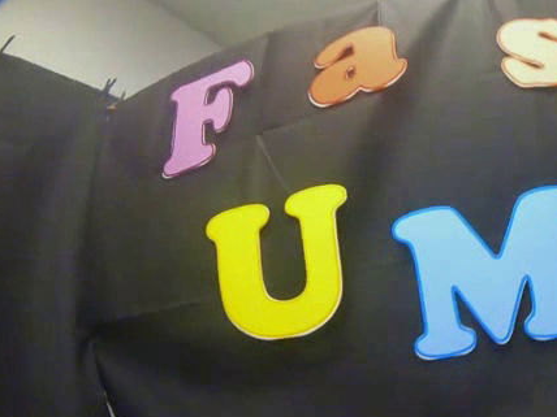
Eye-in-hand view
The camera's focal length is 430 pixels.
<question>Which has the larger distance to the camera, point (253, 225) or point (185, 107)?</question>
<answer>point (185, 107)</answer>
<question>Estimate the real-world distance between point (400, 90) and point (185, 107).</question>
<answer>63.8 cm</answer>
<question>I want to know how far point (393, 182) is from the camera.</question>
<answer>79.7 cm</answer>
